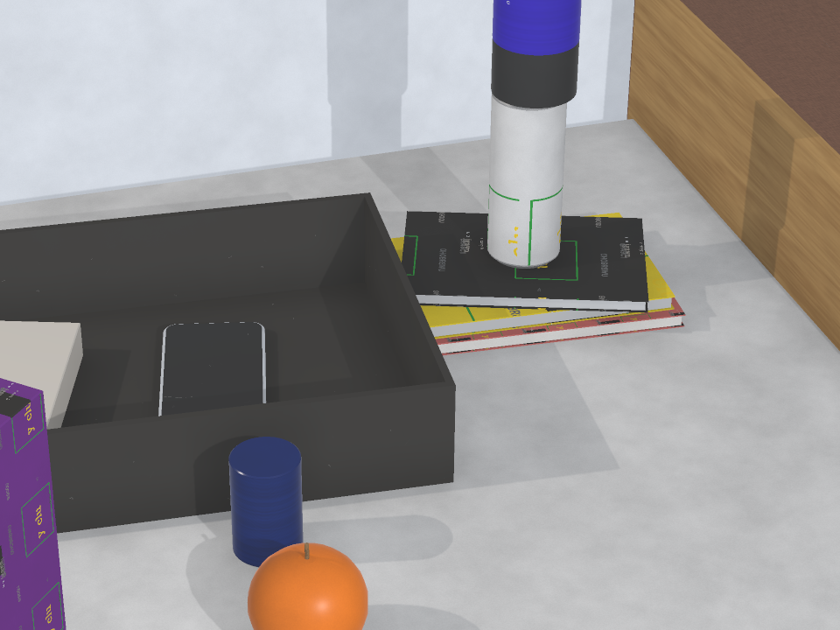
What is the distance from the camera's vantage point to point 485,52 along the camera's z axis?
6.108 ft

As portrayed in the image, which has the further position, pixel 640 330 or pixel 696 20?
pixel 696 20

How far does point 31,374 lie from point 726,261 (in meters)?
0.54

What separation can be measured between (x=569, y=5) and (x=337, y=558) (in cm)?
44.0

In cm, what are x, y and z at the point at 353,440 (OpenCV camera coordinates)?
(-4.2, 7.9, 138.5)

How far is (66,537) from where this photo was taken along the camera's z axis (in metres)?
1.37

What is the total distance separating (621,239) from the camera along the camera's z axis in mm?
1630

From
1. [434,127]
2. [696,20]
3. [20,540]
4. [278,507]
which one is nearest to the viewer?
[20,540]

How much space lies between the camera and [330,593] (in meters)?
1.24

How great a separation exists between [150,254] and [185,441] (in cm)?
25.5

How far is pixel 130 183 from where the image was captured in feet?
5.98

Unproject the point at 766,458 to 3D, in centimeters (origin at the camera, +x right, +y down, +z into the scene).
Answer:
(22.8, 9.5, 144.6)

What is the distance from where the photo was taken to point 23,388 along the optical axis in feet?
3.77

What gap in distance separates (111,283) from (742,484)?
477 mm

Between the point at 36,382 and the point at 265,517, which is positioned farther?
the point at 36,382

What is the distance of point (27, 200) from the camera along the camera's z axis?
1.80m

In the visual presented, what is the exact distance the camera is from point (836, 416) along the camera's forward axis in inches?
58.61
